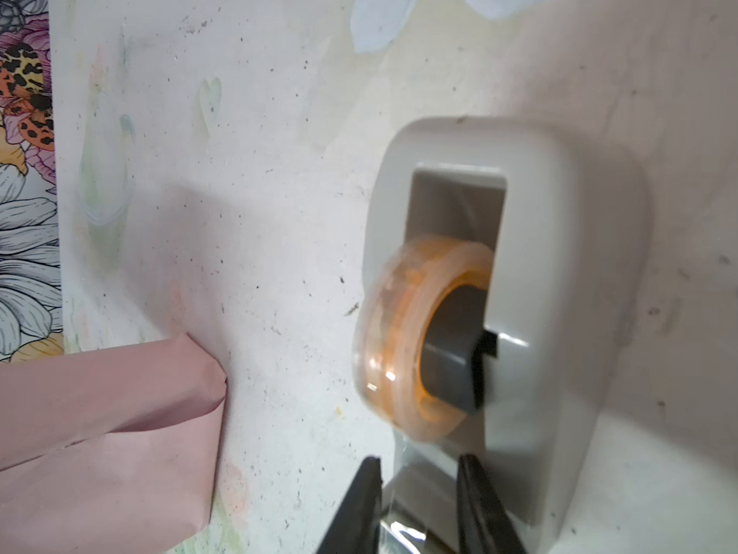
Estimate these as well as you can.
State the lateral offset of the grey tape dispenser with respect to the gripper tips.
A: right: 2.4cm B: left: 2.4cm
A
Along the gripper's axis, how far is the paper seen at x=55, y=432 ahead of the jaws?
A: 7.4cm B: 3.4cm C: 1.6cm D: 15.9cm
A
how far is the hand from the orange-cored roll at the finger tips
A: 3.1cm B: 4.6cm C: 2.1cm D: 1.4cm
B
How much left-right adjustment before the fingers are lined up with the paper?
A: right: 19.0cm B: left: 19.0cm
B
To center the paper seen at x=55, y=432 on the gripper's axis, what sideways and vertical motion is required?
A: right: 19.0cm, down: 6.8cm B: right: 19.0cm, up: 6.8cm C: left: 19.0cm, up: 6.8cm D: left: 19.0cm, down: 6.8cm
D
